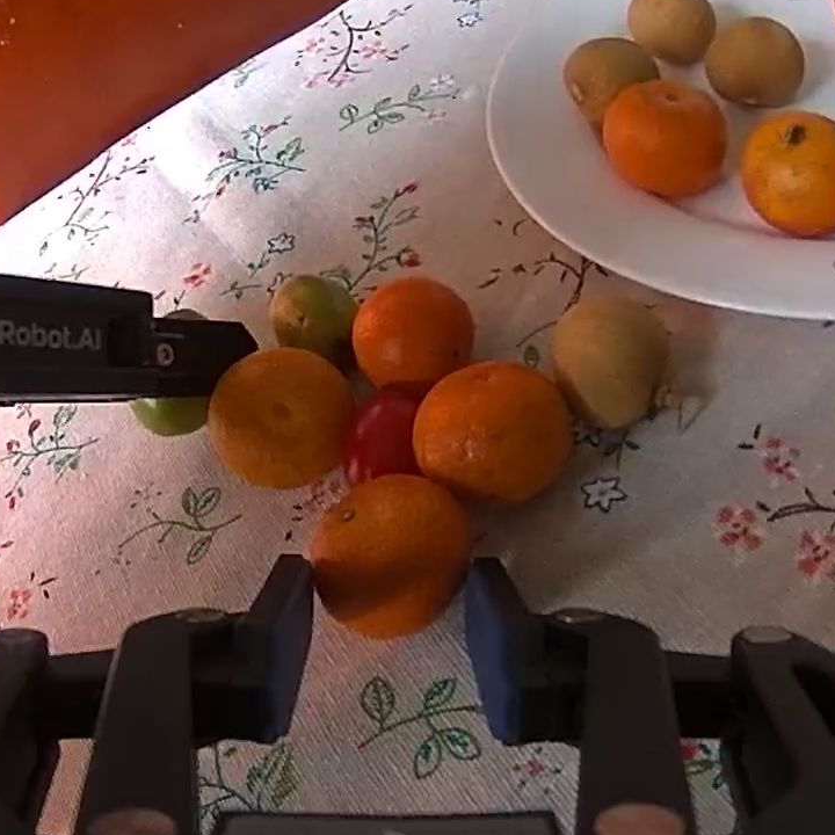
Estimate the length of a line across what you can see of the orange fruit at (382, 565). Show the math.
Physical size: about 2.8 cm
Endpoints: (349, 626), (429, 482)
Apparent size = sqrt((429 - 349)^2 + (626 - 482)^2) = 165 px
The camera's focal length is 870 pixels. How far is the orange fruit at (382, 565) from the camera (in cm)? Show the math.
Distance from the camera = focal length * physical size / apparent size = 870 * 2.8 / 165 = 14.8 cm
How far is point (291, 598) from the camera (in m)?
0.119
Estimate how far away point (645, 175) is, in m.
0.209
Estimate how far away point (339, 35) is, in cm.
34.4
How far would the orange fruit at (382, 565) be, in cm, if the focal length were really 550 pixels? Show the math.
Distance from the camera = focal length * physical size / apparent size = 550 * 2.8 / 165 = 9.3 cm
